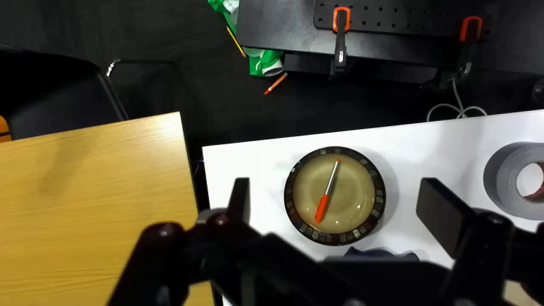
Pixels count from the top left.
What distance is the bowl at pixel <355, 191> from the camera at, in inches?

26.0 in or so.

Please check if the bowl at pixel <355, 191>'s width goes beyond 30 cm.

No.

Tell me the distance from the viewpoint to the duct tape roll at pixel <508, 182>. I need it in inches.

About 22.9 in.

